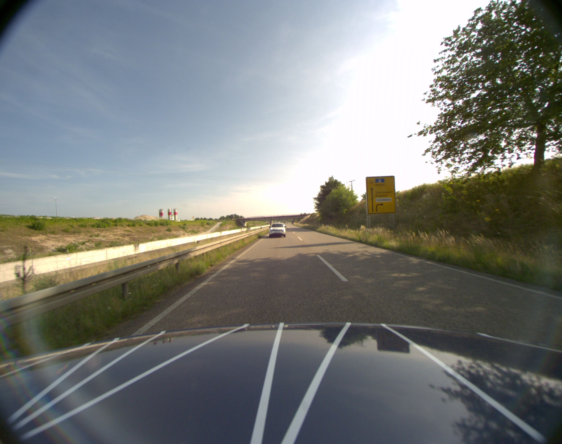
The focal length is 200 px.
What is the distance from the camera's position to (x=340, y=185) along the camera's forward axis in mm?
47753

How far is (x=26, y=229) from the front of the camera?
122ft

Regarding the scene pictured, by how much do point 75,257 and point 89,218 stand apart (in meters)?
33.0

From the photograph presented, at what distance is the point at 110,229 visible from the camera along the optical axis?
53278 mm

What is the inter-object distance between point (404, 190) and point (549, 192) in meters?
14.2

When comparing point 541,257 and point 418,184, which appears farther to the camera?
point 418,184

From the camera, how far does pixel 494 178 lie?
1307cm

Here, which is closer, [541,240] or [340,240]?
[541,240]

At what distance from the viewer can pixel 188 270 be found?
6.23 meters

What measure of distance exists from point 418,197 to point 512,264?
17.0 meters

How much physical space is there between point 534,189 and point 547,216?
3166 millimetres

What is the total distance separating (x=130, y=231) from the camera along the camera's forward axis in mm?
58468

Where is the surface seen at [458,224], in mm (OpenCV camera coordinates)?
(10402, 1, 11647)

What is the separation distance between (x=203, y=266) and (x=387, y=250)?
30.1 ft

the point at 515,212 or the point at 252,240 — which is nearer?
the point at 515,212

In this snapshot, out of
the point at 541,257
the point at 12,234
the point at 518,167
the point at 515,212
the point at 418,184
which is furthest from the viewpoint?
the point at 12,234

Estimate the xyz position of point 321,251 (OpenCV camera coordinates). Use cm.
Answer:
(215, 153, 1093)

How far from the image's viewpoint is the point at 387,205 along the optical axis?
16.1 metres

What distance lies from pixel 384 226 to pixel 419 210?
3.14m

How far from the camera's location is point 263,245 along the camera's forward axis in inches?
592

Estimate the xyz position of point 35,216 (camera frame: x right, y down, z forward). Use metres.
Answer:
(-51.59, -1.57, 41.27)

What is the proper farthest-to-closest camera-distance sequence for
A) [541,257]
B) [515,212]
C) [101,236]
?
1. [101,236]
2. [515,212]
3. [541,257]

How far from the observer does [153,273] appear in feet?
15.6
